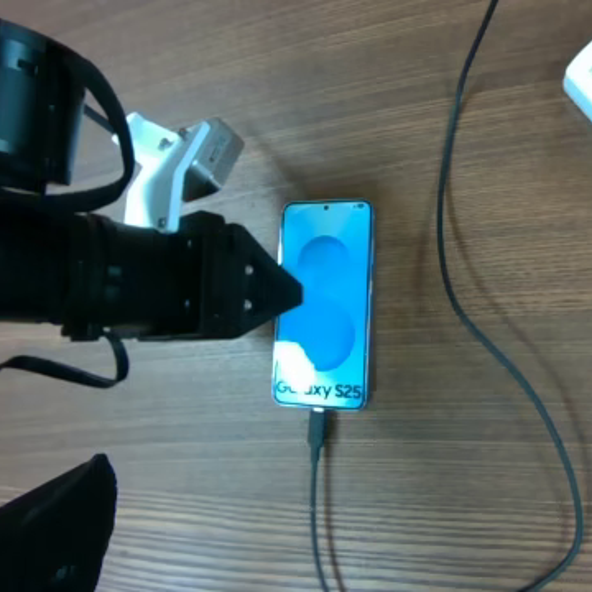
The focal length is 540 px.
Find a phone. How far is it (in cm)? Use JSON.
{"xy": [319, 379], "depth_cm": 37.4}
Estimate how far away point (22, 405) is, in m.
0.463
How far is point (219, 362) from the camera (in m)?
0.409
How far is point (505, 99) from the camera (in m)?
0.361
